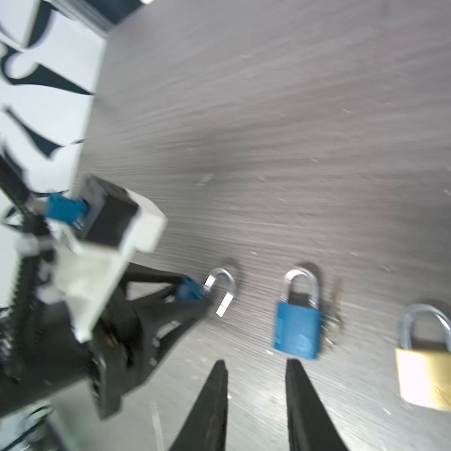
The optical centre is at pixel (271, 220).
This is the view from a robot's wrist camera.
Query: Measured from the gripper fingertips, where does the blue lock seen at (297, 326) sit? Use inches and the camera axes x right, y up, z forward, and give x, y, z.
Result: (1.2, -0.8, 3.9)
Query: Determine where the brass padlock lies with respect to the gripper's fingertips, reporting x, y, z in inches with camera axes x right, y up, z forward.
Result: (4.1, -1.2, 2.0)
